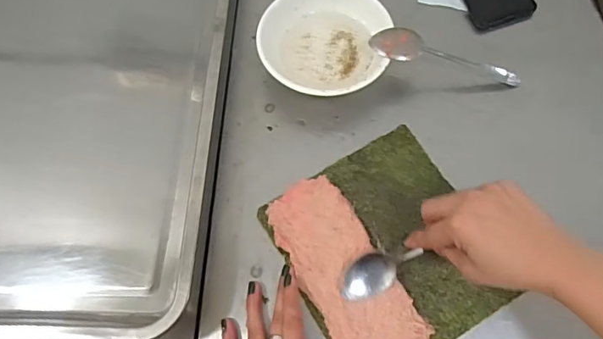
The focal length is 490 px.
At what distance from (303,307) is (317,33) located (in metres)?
0.30

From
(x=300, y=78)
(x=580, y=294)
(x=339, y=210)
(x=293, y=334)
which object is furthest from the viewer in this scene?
(x=300, y=78)

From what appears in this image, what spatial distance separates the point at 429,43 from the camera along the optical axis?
562 millimetres

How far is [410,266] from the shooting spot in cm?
47.1

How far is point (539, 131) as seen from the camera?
0.50m

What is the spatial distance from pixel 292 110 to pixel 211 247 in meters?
0.17

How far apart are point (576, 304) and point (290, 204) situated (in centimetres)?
26.1

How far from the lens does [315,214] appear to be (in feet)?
1.60

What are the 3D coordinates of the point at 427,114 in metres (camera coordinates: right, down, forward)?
(0.139, -0.060, 0.530)

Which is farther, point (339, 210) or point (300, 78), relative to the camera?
point (300, 78)

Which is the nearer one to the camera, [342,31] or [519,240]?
[519,240]

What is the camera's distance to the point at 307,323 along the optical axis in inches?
17.98

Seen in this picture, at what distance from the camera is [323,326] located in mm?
456

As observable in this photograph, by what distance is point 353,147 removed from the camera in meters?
0.52

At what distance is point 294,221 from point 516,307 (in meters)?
0.22

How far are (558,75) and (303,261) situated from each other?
346mm

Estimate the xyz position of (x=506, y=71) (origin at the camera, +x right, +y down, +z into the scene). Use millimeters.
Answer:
(230, -110, 534)

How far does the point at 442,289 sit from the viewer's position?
461 mm

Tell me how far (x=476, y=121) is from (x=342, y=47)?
170mm

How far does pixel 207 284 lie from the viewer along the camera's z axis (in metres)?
0.48

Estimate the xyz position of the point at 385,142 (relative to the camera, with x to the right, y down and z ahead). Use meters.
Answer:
(0.089, -0.028, 0.514)

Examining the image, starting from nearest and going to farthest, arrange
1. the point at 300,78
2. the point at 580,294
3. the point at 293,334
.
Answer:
the point at 580,294 → the point at 293,334 → the point at 300,78

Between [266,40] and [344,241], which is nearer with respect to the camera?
[344,241]
